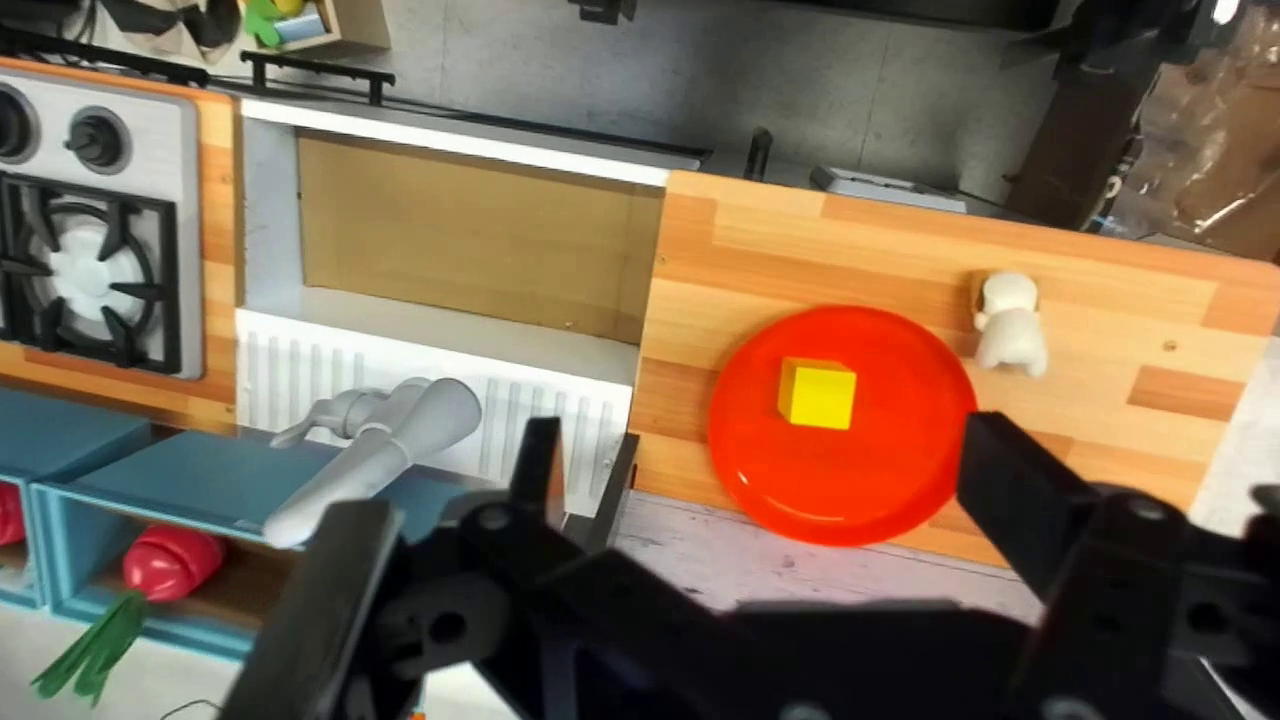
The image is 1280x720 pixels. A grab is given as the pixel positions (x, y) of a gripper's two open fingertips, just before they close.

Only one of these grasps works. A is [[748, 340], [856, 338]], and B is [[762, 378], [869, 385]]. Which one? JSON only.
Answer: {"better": "B", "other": "misses"}

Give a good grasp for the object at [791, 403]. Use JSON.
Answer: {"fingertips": [[767, 384], [863, 391]]}

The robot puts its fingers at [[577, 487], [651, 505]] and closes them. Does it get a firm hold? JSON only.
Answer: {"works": true}

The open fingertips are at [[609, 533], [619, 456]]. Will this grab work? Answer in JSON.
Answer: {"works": true}

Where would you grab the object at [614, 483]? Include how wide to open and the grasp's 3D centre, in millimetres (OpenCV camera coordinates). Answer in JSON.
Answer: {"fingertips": [[612, 452], [617, 534]], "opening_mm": 65, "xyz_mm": [-20, 96, 534]}

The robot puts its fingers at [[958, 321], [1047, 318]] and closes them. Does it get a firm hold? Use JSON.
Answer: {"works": true}

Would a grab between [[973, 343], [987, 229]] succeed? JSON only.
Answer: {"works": false, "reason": "finger_hits_object"}

